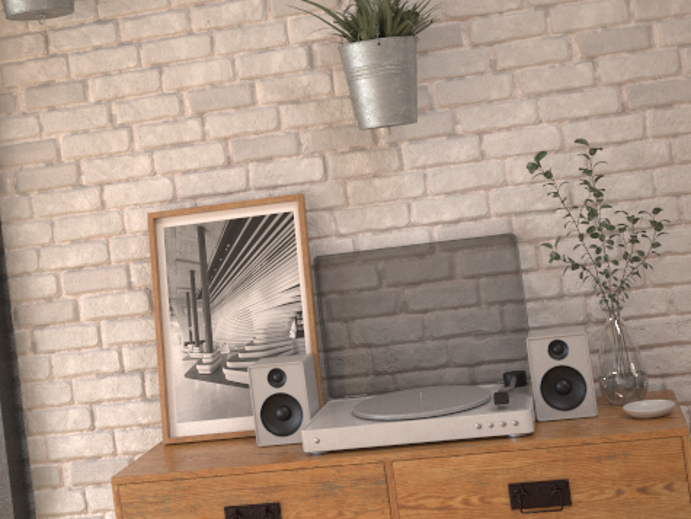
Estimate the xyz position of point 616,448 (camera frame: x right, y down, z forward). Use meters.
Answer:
(0.56, 0.39, 2.75)

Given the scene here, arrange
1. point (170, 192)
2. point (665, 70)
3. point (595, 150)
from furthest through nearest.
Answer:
point (170, 192) > point (665, 70) > point (595, 150)

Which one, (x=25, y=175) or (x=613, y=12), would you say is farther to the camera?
(x=25, y=175)

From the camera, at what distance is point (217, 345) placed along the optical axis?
326cm

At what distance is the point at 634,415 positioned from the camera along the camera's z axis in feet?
9.37

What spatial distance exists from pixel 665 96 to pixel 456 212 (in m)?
0.58

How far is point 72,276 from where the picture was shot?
134 inches

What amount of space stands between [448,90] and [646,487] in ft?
3.48

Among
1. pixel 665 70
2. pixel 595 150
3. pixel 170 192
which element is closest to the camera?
pixel 595 150

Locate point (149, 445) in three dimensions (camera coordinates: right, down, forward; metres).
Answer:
(-0.51, 0.48, 3.41)

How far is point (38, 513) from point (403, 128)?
141 centimetres

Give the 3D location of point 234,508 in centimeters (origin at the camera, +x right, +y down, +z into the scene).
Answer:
(-24, 54, 290)

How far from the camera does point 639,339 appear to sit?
3174mm

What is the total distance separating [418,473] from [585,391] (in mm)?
429

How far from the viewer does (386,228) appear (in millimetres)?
3257

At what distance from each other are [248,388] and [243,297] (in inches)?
8.9

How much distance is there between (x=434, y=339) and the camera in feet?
10.6

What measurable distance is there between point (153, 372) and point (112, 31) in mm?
901

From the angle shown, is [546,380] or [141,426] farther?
[141,426]

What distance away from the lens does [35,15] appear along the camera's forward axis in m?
3.18

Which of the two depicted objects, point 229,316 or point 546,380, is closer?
point 546,380

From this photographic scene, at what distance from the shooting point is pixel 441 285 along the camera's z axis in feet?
10.6

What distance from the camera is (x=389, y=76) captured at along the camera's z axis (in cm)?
297
